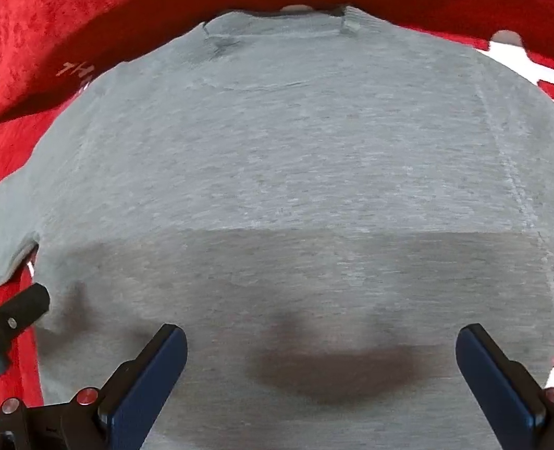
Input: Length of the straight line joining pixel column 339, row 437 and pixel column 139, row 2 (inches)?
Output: It's about 13.9in.
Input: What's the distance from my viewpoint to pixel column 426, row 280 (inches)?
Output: Estimated at 6.5in.
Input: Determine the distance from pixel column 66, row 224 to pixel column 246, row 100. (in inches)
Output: Looks like 6.7in.
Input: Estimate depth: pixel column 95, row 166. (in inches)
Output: Estimated at 9.0in.
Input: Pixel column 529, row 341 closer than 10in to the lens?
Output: Yes.
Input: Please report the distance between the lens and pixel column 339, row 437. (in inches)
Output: It's roughly 6.1in from the lens.
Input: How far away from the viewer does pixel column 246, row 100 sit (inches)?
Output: Approximately 8.6in.
